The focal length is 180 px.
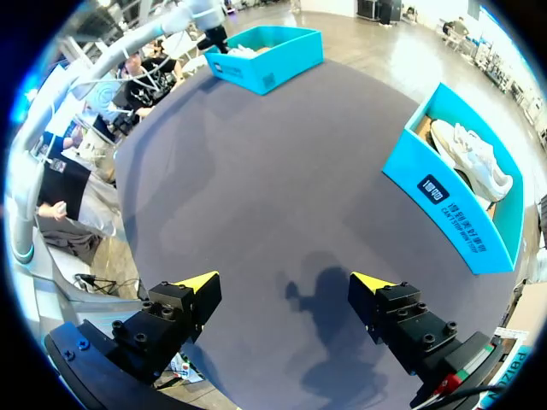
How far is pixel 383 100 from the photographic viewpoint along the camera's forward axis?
403 mm

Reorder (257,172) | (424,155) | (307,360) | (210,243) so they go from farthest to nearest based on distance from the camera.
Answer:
(257,172) → (210,243) → (307,360) → (424,155)

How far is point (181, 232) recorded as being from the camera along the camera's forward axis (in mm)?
383

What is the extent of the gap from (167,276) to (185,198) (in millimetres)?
206

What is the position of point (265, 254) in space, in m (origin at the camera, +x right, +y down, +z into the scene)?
(-0.039, 0.086, 0.336)

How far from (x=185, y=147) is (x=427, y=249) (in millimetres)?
690

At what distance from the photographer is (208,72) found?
2.041ft

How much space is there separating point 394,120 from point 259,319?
0.574 m

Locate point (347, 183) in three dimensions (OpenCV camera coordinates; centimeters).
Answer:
(12.6, -5.5, 35.0)

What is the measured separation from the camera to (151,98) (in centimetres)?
99.9

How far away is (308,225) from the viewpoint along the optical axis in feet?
1.113

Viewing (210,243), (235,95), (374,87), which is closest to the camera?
(210,243)

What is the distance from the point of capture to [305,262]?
0.320 m

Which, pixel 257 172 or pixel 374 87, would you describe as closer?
pixel 257 172

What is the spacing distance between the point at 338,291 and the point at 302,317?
0.269 feet

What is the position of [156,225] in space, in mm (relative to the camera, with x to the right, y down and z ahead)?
(-357, 42, 405)

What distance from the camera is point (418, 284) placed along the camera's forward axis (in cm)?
26.4

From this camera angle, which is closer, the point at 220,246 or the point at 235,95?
the point at 220,246

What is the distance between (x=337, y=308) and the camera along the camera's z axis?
0.284 metres

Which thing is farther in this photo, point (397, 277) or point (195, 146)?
point (195, 146)

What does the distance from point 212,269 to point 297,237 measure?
0.193 metres

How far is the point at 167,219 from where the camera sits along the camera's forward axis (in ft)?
1.320
